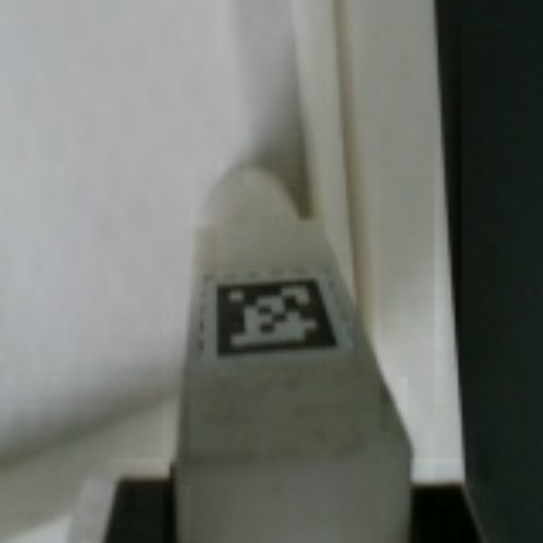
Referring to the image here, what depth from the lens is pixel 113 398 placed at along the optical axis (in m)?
0.16

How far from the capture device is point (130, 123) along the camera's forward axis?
14.6cm

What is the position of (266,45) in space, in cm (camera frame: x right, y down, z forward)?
(-0.1, -3.5, 14.7)

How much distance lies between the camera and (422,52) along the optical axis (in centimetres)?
12.6

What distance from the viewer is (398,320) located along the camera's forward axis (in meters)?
0.14

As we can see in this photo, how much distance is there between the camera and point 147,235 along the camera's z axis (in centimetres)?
15.2

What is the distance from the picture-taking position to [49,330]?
0.504 feet

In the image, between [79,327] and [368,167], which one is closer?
[368,167]

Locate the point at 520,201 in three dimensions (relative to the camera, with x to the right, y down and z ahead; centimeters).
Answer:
(7.6, -1.2, 16.7)

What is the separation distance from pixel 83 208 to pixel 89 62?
0.076ft

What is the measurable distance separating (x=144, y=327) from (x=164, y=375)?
0.41 inches

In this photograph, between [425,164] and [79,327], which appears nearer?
[425,164]

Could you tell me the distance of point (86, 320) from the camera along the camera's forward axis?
0.507ft

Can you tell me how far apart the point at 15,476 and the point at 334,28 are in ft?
0.39

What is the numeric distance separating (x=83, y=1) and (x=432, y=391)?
0.358ft

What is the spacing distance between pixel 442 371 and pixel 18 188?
4.64 inches

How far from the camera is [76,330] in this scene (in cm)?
15.5

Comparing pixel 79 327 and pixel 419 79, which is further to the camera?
pixel 79 327

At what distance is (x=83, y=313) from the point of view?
0.505 feet

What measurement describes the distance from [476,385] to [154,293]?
0.343ft

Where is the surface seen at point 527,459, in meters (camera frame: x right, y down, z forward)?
(0.086, 0.035, 0.185)
